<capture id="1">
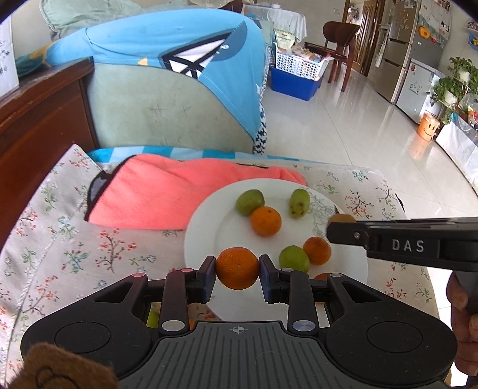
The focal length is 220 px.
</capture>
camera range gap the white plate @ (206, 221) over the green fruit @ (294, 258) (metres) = 0.042
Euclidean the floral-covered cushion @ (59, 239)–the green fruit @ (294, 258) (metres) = 0.290
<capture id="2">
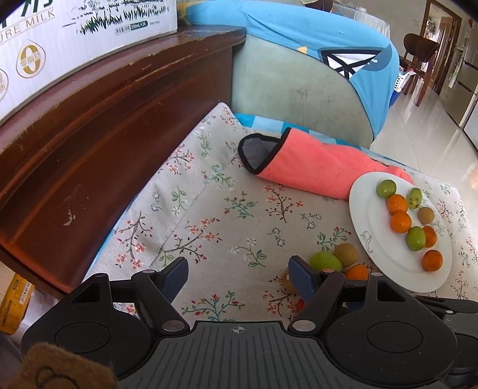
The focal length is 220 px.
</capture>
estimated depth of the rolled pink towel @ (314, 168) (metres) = 0.296
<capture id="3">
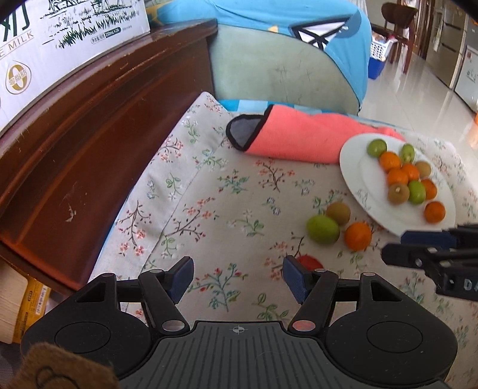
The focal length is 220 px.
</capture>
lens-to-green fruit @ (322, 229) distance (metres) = 0.213
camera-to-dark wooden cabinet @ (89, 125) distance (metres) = 0.168
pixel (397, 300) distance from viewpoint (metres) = 0.064
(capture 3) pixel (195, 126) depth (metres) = 0.324
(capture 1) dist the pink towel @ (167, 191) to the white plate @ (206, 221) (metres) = 0.061
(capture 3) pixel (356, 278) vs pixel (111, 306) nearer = pixel (111, 306)
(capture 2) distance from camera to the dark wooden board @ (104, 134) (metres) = 0.170
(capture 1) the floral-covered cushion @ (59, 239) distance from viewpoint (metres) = 0.222
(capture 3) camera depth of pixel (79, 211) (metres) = 0.181
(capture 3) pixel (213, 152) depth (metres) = 0.330
